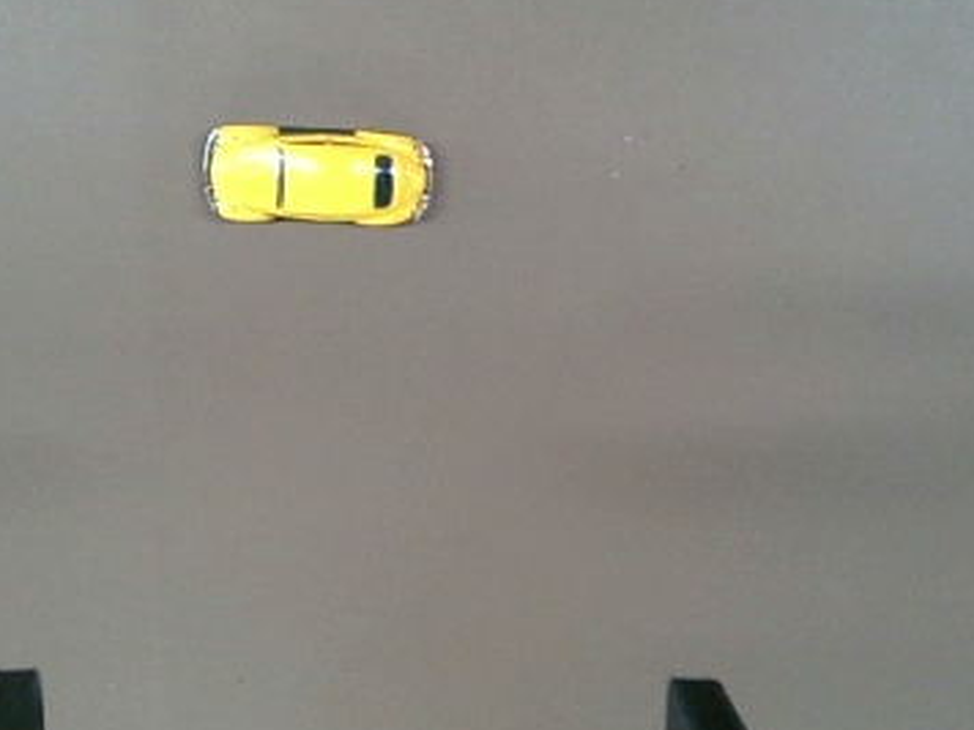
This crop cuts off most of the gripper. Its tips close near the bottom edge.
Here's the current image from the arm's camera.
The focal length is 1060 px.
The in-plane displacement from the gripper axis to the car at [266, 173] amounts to 0.066 meters to the left and 0.087 meters up.
